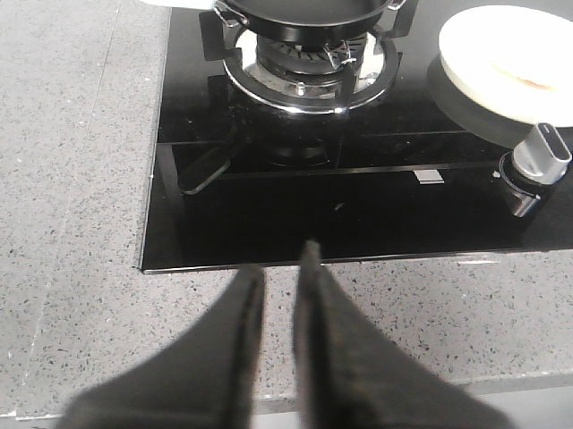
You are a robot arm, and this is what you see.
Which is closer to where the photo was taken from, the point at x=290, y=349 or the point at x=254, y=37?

The point at x=290, y=349.

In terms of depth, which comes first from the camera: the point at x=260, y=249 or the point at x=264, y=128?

The point at x=260, y=249.

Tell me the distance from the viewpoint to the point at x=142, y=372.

Around 6.4 cm.

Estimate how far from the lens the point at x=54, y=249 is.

Around 31.9 cm.

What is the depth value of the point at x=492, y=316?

Around 30.0 cm.

